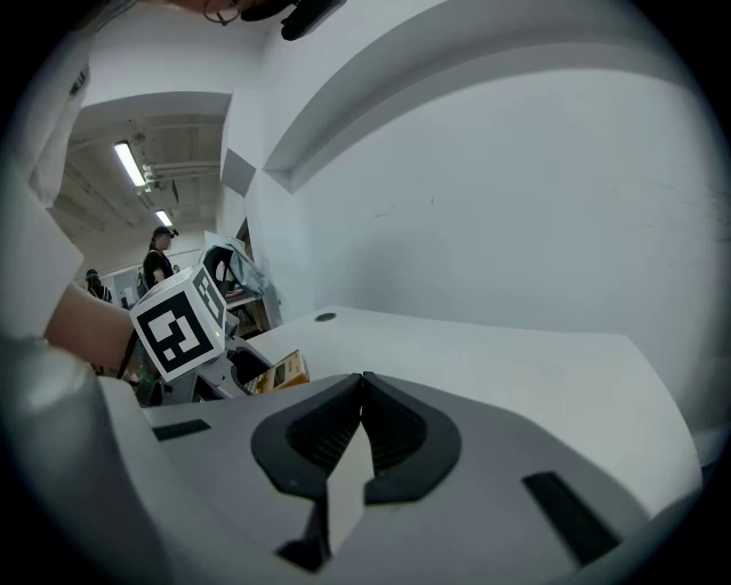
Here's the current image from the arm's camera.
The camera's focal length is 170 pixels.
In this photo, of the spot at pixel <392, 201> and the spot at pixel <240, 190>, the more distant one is the spot at pixel <240, 190>.
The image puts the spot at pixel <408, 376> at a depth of 233 millimetres.
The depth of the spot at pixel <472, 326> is 325 millimetres.
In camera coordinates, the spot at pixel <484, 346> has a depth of 253 millimetres.
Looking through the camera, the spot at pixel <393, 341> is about 337 millimetres away.
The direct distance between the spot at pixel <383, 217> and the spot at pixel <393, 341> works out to 385 millimetres.
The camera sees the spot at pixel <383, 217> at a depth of 527 millimetres.
